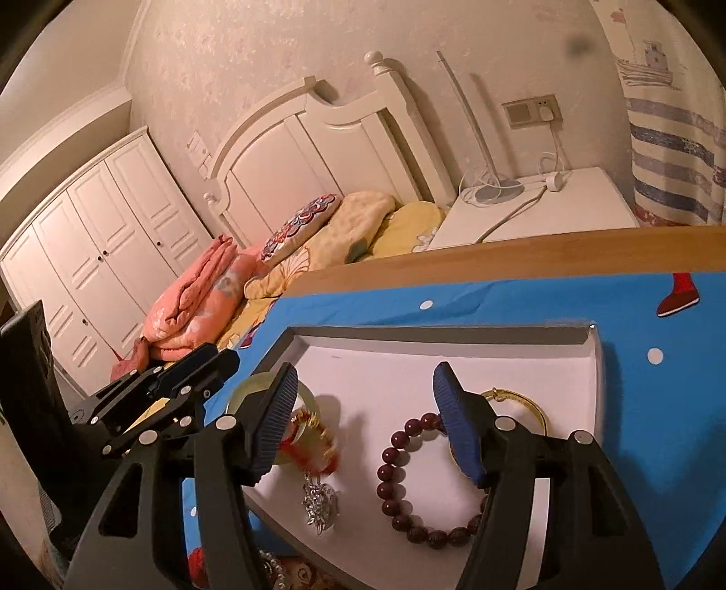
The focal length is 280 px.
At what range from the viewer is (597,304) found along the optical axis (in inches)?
6.16

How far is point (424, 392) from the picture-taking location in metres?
0.19

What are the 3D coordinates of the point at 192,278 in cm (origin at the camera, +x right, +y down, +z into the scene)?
(-71.6, -8.9, 100.4)

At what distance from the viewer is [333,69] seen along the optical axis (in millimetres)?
757

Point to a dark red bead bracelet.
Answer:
[386,473]

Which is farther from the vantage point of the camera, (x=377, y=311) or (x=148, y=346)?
(x=148, y=346)

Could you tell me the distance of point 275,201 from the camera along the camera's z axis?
52.81 inches

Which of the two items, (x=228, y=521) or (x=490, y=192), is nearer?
(x=228, y=521)

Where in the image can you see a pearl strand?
[272,567]

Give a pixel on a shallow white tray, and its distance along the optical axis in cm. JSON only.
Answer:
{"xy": [431, 333], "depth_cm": 20.0}

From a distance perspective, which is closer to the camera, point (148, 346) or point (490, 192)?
point (490, 192)

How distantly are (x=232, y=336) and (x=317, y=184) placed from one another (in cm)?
72.3

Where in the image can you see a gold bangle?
(530, 404)

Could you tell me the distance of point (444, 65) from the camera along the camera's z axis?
542mm

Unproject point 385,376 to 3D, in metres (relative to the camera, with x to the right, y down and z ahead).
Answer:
(0.016, 0.061, 0.221)

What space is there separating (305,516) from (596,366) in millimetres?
206

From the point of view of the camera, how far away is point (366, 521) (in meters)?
0.13

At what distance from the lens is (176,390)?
12.7 cm

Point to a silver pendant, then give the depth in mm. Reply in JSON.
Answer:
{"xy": [320, 503], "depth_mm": 141}

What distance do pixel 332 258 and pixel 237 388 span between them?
63.6 centimetres

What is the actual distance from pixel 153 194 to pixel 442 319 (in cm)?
242.3

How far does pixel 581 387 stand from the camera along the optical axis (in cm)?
12.6
